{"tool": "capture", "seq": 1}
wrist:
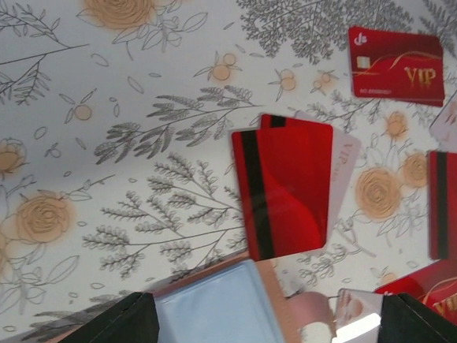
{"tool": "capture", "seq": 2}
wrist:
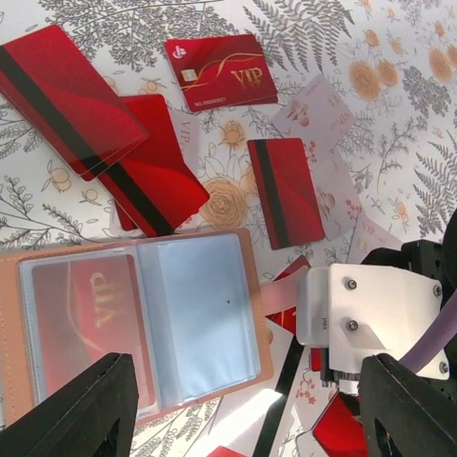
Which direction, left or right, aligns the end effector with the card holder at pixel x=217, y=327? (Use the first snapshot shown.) left
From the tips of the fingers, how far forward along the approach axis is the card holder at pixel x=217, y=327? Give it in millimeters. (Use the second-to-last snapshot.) about 78 mm
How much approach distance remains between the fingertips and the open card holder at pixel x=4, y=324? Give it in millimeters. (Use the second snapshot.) about 91 mm
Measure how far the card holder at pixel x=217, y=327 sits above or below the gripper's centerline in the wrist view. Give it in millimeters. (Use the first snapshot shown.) 90 mm down
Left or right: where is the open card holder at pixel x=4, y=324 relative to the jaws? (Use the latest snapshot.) left
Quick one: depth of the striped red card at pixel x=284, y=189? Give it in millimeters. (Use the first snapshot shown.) about 231 mm
